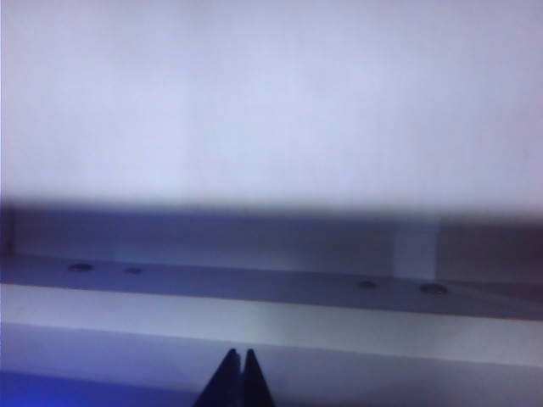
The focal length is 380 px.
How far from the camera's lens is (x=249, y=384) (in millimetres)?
83

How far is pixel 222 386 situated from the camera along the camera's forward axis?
3.23 inches

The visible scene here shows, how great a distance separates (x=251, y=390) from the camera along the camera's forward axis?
0.08m
